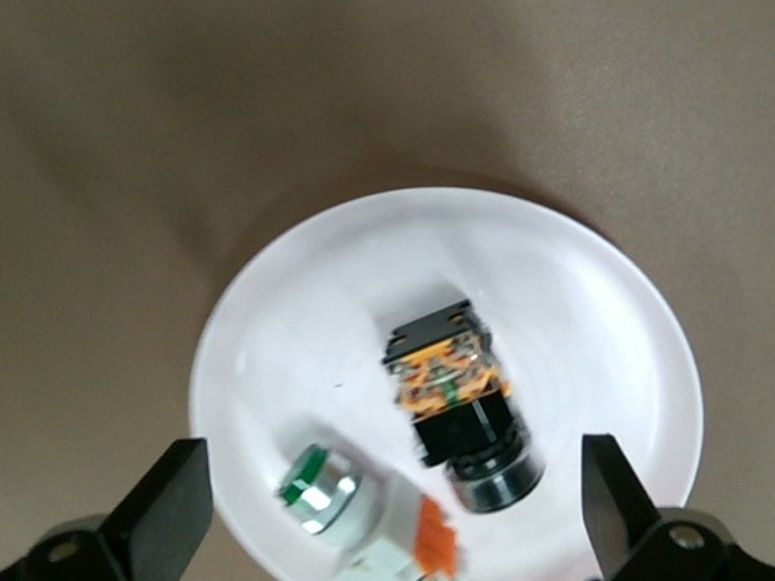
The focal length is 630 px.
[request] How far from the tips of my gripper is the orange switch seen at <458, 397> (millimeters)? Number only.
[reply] 47
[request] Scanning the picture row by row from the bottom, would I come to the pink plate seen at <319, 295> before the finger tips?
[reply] no
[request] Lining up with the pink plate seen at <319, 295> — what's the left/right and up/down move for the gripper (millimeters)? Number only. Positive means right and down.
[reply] (-31, -24)
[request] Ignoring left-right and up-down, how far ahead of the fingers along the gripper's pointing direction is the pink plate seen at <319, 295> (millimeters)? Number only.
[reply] 66
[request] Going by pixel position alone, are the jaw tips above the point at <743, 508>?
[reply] yes
